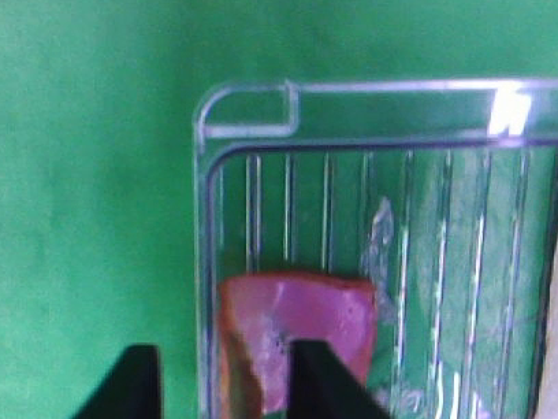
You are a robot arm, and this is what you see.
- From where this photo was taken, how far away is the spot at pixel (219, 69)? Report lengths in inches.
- 7.2 in
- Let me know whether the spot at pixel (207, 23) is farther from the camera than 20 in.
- no
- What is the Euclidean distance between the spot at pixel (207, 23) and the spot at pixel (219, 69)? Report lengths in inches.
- 0.5 in
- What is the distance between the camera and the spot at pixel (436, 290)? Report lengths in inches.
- 8.1 in
